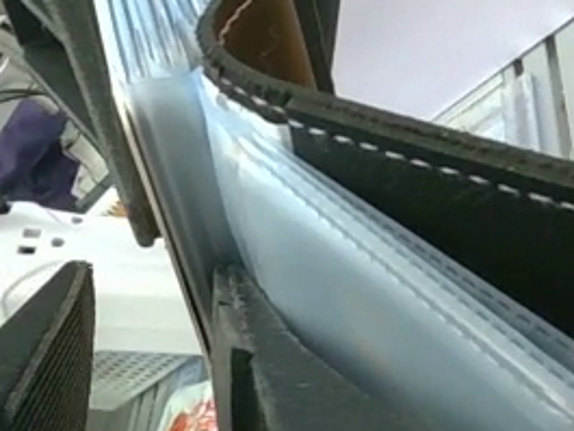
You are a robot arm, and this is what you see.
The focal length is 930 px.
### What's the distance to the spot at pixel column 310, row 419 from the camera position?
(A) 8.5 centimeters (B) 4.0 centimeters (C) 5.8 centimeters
(A) 8.5 centimeters

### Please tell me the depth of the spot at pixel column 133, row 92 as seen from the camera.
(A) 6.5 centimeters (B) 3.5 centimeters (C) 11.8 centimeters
(C) 11.8 centimeters

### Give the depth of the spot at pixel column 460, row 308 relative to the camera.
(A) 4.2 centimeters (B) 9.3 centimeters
(B) 9.3 centimeters

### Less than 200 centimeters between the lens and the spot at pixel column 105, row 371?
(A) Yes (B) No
(A) Yes

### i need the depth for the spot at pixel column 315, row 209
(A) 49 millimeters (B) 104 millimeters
(B) 104 millimeters

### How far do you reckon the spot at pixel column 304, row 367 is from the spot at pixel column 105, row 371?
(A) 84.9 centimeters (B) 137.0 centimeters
(A) 84.9 centimeters

